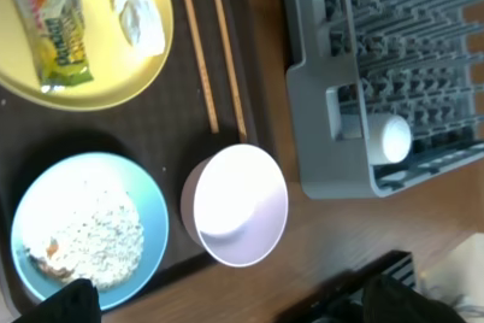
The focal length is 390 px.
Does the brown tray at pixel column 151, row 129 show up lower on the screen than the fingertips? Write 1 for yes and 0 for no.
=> 0
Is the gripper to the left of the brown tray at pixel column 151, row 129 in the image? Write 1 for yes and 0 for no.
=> 0
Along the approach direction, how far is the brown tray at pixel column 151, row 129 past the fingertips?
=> 281 mm
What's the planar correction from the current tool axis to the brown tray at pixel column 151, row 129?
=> left: 74 mm, then down: 69 mm
